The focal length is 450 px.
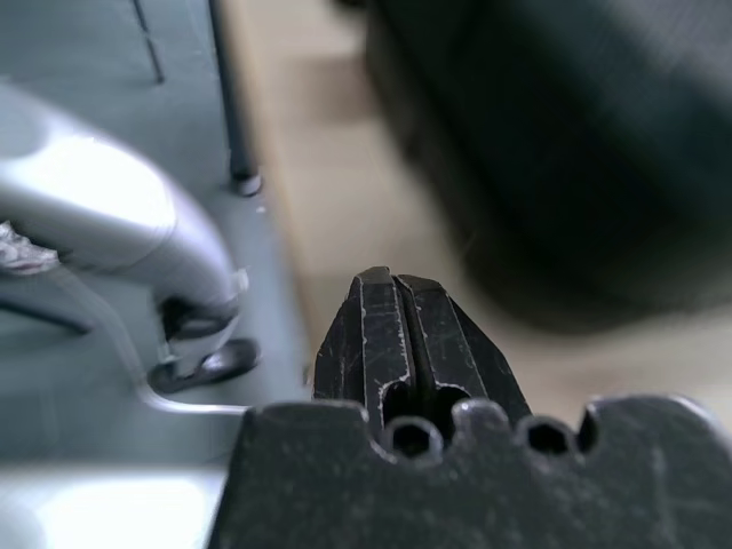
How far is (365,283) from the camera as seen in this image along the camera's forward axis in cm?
8.4

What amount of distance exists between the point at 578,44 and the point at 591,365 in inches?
3.31

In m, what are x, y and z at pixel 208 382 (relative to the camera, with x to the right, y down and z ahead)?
(-0.265, 0.194, 0.781)

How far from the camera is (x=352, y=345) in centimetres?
6.9

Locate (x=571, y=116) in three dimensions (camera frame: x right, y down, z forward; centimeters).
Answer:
(5.3, -3.9, 11.4)

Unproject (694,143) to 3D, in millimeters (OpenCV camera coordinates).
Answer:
(75, -28, 100)

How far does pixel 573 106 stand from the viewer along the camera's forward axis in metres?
0.113

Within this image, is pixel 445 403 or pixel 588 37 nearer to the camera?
pixel 445 403

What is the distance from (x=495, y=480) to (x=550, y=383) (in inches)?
3.32

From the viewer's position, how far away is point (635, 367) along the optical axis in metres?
0.126

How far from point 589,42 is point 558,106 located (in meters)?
0.016

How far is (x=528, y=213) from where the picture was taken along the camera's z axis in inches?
5.08

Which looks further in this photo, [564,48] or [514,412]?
[564,48]

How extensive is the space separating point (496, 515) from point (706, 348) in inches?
5.28

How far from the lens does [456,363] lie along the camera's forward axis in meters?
0.065

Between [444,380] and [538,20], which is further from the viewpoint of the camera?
[538,20]

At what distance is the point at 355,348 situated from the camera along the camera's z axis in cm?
6.8

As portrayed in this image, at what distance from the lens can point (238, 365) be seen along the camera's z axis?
76.9cm

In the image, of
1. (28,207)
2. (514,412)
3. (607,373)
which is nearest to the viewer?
(514,412)

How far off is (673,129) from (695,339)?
0.232ft

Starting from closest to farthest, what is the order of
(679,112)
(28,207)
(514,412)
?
(514,412) < (679,112) < (28,207)

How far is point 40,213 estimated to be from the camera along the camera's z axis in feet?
0.953
